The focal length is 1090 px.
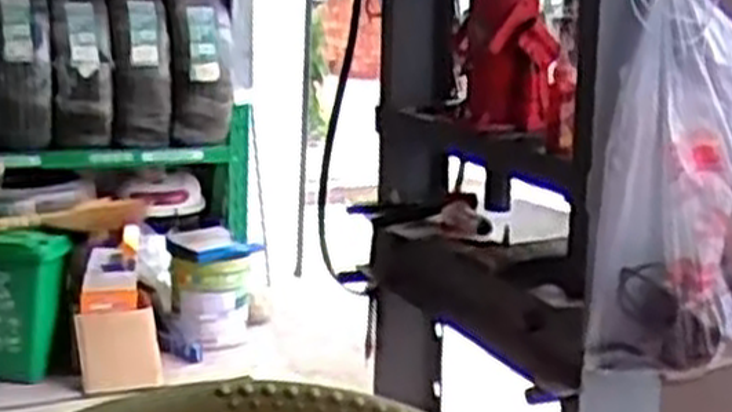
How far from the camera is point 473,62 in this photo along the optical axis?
1596mm

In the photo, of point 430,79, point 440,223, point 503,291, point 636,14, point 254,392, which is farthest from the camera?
point 430,79

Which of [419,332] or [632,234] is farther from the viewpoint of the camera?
[419,332]

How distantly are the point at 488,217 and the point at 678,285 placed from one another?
0.42 metres

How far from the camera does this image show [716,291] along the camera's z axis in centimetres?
126.5

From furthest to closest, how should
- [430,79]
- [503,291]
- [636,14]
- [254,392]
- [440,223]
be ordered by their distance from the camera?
[430,79] → [440,223] → [503,291] → [636,14] → [254,392]

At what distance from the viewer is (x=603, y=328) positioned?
1310 mm

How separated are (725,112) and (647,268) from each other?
0.20 meters

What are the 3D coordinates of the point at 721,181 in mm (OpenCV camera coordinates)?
(402, -28, 1260)

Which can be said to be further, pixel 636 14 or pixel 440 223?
pixel 440 223

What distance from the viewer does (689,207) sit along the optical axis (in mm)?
1263

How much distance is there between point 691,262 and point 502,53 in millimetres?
442

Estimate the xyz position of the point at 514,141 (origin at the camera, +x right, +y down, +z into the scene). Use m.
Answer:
(0.213, -0.093, 1.578)

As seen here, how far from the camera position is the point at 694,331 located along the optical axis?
50.35 inches

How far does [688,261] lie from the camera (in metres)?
1.26

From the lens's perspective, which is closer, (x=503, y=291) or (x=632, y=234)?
(x=632, y=234)

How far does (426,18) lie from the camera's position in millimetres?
1833

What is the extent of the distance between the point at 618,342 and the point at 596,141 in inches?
9.35

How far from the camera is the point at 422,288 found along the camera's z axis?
1.59 metres

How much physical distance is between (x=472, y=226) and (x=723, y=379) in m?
0.45

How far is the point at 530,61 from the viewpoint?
153.7 cm

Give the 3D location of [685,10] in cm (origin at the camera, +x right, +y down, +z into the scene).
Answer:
(36.5, -22.4, 126.8)

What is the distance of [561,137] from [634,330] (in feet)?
0.87
